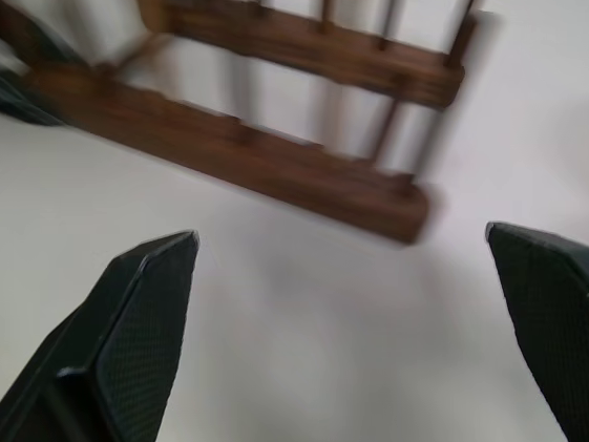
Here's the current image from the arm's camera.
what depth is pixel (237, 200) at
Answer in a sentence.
It's roughly 19.6 centimetres from the lens.
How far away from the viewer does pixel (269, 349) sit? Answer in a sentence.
I'd say 14.8 centimetres.
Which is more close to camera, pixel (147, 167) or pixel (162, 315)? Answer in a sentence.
It's pixel (162, 315).
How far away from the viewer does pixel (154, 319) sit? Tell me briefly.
7.5 centimetres, roughly.
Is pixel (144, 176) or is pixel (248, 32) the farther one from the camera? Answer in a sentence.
Pixel (144, 176) is farther.
